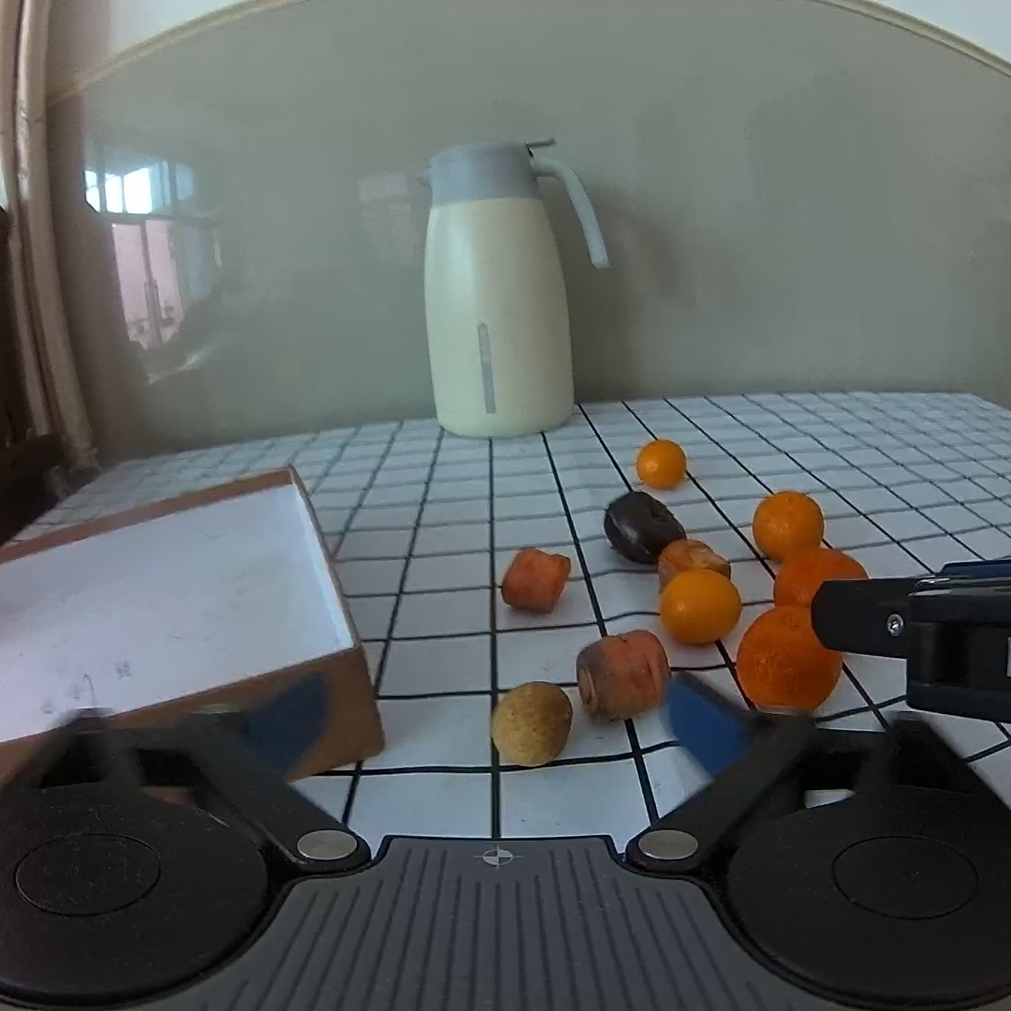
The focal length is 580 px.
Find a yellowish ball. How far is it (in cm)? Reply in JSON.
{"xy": [532, 724], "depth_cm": 17.9}
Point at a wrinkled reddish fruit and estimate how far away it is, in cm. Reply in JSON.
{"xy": [624, 673], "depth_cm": 18.7}
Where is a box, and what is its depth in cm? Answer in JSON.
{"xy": [110, 599], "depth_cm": 30.0}
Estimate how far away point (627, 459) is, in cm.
44.4
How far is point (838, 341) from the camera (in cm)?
60.7
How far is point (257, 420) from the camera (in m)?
0.649
